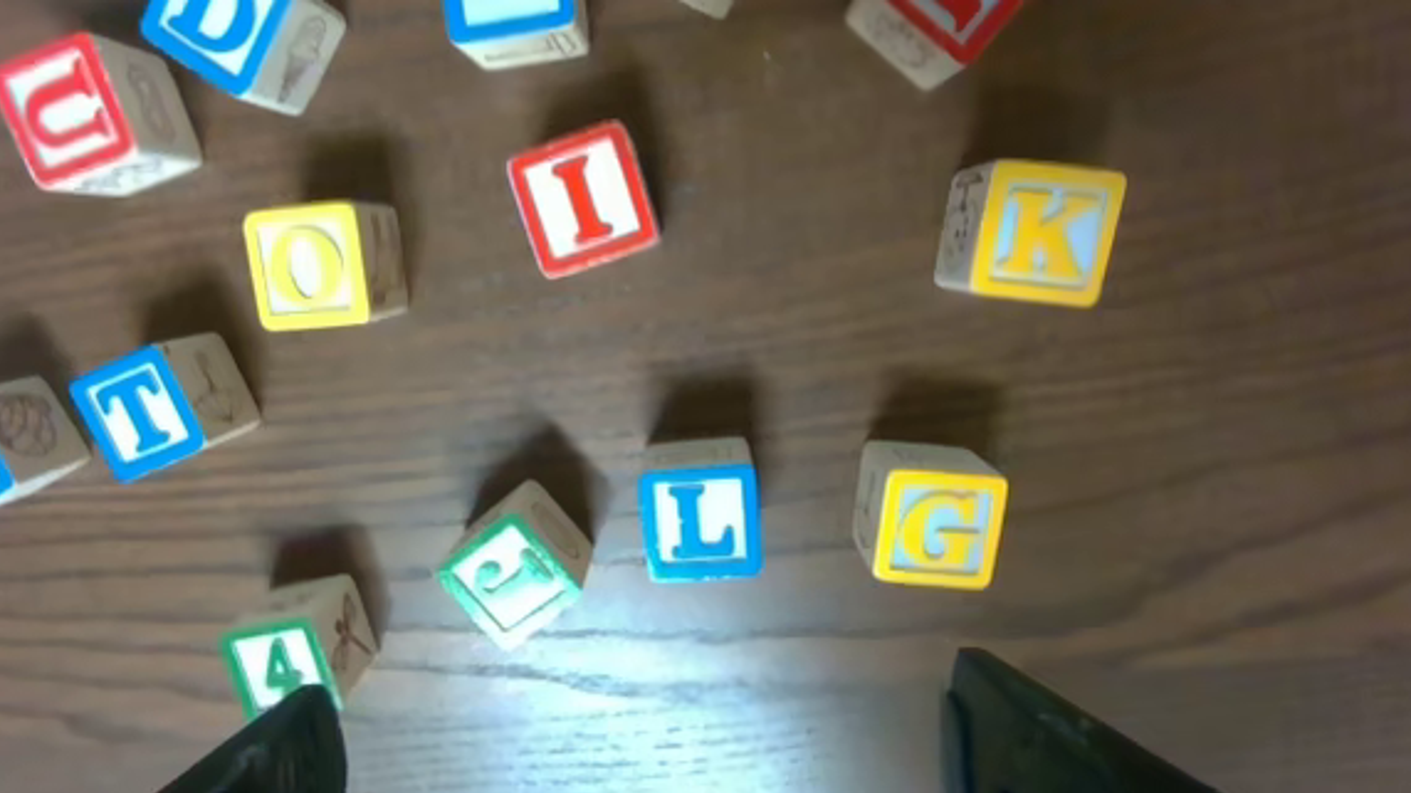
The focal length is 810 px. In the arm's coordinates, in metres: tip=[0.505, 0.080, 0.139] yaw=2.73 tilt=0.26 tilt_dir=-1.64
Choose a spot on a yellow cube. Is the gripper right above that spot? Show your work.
Yellow cube: pixel (1031, 211)
Spot straight below the gripper: (661, 494)
Offset right in the image ≈ 0.085 m
Offset up in the image ≈ 0.070 m
Image right, in the arm's axes = (cos(yaw), sin(yaw)) = (cos(2.73), sin(2.73)) = (-0.916, 0.400)
Image up, in the arm's axes = (-sin(yaw), cos(yaw)) = (-0.400, -0.916)
Move = offset right · image right + offset up · image up = 0.085 · (-0.916, 0.400) + 0.070 · (-0.400, -0.916) = (-0.106, -0.030) m
New position = tip + move = (0.505, 0.080) + (-0.106, -0.030) = (0.399, 0.050) m
Distance to move = √((-0.106)² + (-0.030)²) = 0.110 m
Lined up (within 0.02 m)? 0.110 ≥ 0.02, so no
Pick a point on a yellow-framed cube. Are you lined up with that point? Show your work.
Yellow-framed cube: pixel (932, 492)
Spot straight below the gripper: (661, 494)
Offset right in the image ≈ 0.068 m
Offset up in the image ≈ 0.002 m
Image right, in the arm's axes = (cos(yaw), sin(yaw)) = (cos(2.73), sin(2.73)) = (-0.916, 0.400)
Image up, in the arm's axes = (-sin(yaw), cos(yaw)) = (-0.400, -0.916)
Move = offset right · image right + offset up · image up = 0.068 · (-0.916, 0.400) + 0.002 · (-0.400, -0.916) = (-0.063, 0.025) m
New position = tip + move = (0.505, 0.080) + (-0.063, 0.025) = (0.442, 0.105) m
Distance to move = √((-0.063)² + 0.025²) = 0.068 m
Lined up (within 0.02 m)? 0.068 ≥ 0.02, so no
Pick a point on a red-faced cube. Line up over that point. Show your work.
Red-faced cube: pixel (581, 193)
Spot straight below the gripper: (661, 494)
Offset right in the image ≈ -0.019 m
Offset up in the image ≈ 0.074 m
Image right, in the arm's axes = (cos(yaw), sin(yaw)) = (cos(2.73), sin(2.73)) = (-0.916, 0.400)
Image up, in the arm's axes = (-sin(yaw), cos(yaw)) = (-0.400, -0.916)
Move = offset right · image right + offset up · image up = -0.019 · (-0.916, 0.400) + 0.074 · (-0.400, -0.916) = (-0.012, -0.075) m
New position = tip + move = (0.505, 0.080) + (-0.012, -0.075) = (0.493, 0.005) m
Distance to move = √((-0.012)² + (-0.075)²) = 0.076 m
Lined up before moving (within 0.02 m)? 0.076 ≥ 0.02, so no
